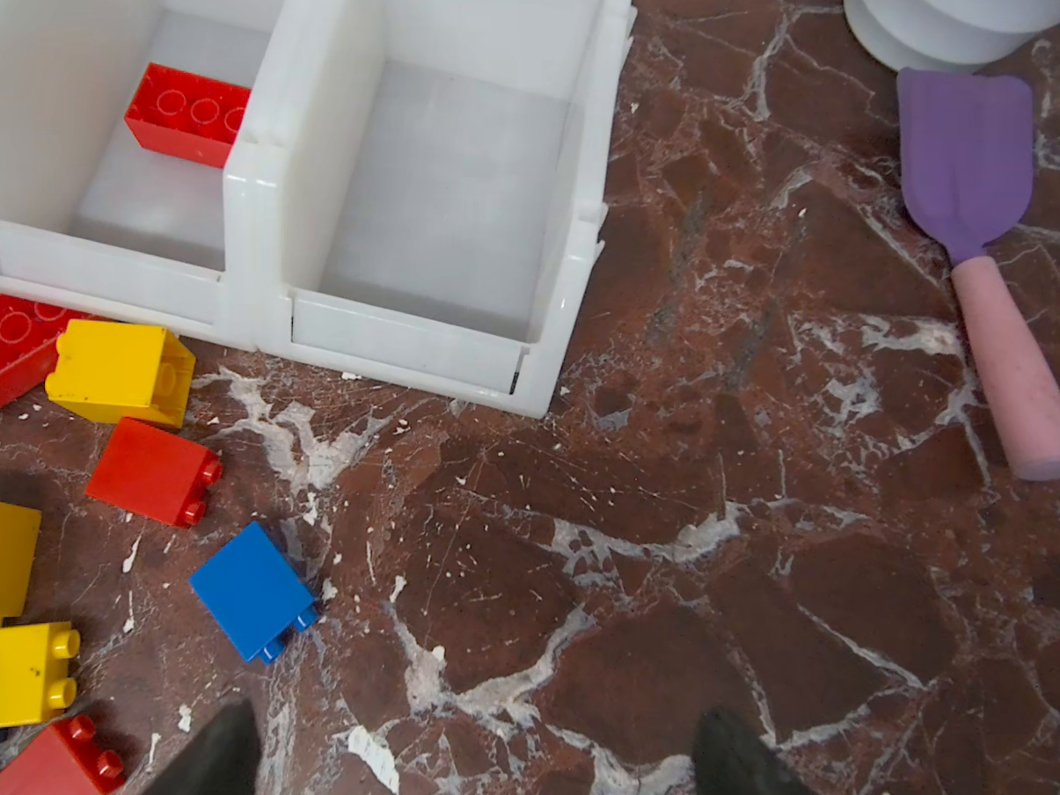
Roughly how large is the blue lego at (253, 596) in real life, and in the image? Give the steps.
Real span ≈ 3.9 cm
Edge pixels: (219, 551), (283, 635)
Span in the image = √((283 − 219)² + (635 − 551)²) = 106 px
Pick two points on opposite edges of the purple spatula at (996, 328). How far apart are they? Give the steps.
Real span ≈ 19.8 cm
Edge pixels: (956, 74), (1020, 477)
Span in the image = √((1020 − 956)² + (477 − 74)²) = 408 px
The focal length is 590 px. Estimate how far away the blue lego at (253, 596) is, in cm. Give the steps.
Distance = focal length × real span / span in the image = 590 × 3.9 / 106 = 21.7 cm
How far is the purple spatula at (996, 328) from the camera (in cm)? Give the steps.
Distance = focal length × real span / span in the image = 590 × 19.8 / 408 = 28.6 cm
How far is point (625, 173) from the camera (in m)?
0.311
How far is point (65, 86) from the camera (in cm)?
26.0
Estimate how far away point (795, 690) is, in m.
0.245
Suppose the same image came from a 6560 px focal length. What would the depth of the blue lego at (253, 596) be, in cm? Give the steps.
Distance = focal length × real span / span in the image = 6560 × 3.9 / 106 = 241.4 cm
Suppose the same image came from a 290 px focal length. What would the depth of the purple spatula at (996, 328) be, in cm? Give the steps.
Distance = focal length × real span / span in the image = 290 × 19.8 / 408 = 14.1 cm
